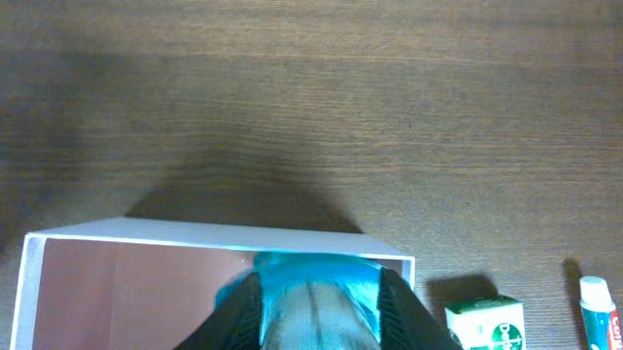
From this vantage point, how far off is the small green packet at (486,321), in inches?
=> Approximately 9.4 inches.
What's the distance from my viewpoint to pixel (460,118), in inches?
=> Approximately 10.8 inches.
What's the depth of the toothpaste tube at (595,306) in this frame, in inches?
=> Approximately 10.2 inches.
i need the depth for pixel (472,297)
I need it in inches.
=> Approximately 10.5 inches.
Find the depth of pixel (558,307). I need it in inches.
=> Approximately 10.8 inches.
